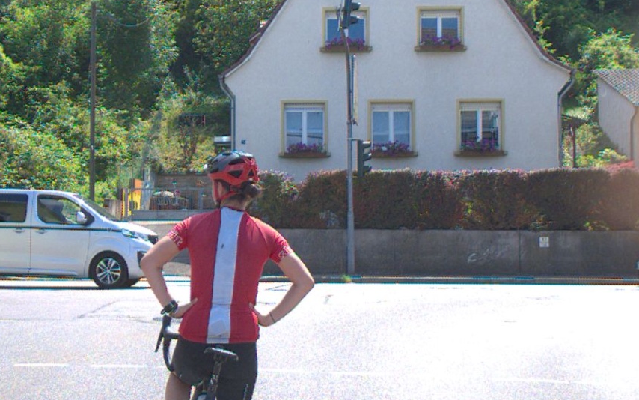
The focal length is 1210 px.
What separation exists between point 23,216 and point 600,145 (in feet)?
121

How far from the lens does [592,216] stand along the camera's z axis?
30525 millimetres

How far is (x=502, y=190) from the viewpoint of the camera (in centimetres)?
3043

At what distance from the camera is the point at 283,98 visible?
118 ft

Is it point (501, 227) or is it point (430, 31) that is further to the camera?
point (430, 31)

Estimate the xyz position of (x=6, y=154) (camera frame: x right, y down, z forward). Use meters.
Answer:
(-9.22, -1.27, 35.02)

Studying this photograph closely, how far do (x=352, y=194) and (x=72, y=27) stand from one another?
3066 cm

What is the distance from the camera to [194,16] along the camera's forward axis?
66.0 meters

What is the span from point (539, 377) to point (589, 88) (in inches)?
2065

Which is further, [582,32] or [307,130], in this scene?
[582,32]

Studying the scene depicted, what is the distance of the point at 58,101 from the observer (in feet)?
162

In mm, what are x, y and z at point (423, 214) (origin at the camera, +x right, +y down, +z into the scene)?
(2591, 355, 30615)

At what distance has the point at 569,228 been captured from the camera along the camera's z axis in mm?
30628

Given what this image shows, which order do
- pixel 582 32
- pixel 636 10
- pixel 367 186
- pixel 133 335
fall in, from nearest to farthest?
pixel 133 335 < pixel 367 186 < pixel 582 32 < pixel 636 10

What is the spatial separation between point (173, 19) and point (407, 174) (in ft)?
118

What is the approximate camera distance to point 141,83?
184 feet

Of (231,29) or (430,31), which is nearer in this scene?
(430,31)

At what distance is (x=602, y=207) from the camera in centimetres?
3059

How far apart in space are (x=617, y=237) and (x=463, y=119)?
24.4 feet

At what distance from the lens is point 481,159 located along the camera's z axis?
36.0 metres

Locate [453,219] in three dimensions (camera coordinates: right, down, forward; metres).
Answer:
(3.32, 0.45, 30.50)

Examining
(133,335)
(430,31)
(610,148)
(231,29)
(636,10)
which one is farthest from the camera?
(636,10)

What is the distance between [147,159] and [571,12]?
1137 inches
